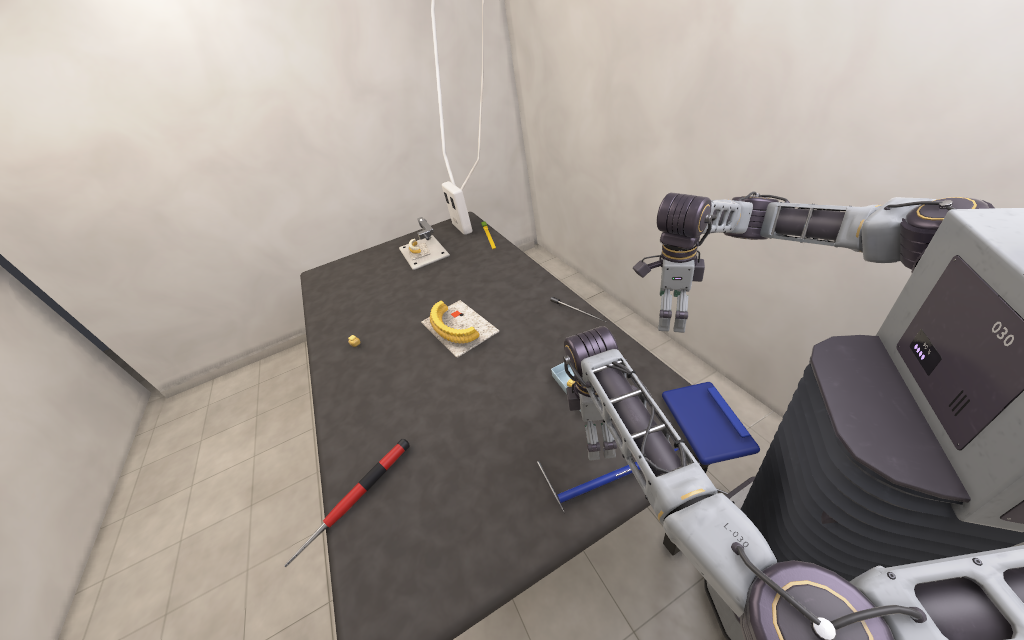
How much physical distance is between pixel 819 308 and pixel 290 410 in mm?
2575

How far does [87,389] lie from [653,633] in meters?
2.97

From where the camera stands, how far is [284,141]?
209.5cm

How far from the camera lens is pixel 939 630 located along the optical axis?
12.02 inches

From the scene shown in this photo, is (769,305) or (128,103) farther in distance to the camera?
(128,103)

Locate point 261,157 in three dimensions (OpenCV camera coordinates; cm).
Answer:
(-137.8, -89.4, 208.5)

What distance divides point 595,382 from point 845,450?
407mm

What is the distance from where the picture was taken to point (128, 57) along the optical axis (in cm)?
169.0

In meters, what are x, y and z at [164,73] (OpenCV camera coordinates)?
(-1.617, -1.147, 1.763)

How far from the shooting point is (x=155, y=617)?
4.795 ft

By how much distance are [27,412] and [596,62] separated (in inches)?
120.72

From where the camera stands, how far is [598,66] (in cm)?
178.0

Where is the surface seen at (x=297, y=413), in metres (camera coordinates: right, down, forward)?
(-1.227, 0.535, 2.168)

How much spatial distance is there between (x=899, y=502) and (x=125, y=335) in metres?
3.29

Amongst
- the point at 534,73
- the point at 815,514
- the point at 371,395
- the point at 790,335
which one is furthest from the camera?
the point at 534,73

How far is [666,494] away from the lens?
1.426ft

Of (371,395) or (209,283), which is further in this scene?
(209,283)

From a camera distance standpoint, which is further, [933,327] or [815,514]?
[815,514]

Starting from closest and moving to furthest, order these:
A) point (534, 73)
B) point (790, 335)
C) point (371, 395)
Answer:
point (371, 395) → point (790, 335) → point (534, 73)

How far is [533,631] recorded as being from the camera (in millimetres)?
1239

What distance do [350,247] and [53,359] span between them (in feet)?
5.16

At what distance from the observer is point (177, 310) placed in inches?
89.52

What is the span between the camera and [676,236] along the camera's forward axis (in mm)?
711
